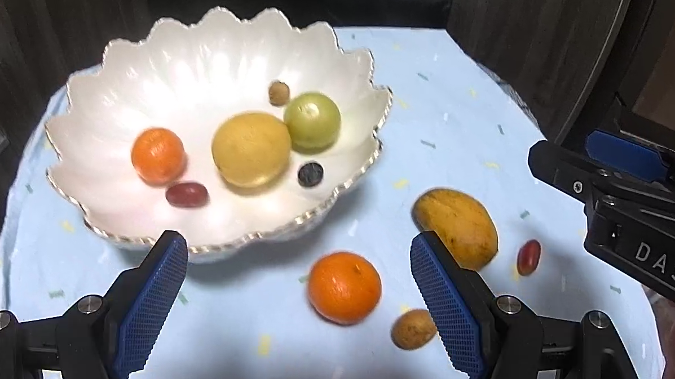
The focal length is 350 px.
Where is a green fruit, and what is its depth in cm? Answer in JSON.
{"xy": [313, 121], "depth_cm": 27.1}
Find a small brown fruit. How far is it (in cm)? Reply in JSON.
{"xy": [413, 330], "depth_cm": 17.6}
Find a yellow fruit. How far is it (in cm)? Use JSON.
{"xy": [251, 150], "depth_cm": 23.8}
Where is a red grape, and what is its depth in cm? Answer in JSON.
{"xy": [527, 258], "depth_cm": 21.1}
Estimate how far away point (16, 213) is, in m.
0.233
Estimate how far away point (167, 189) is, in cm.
24.9
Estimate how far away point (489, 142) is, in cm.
31.2
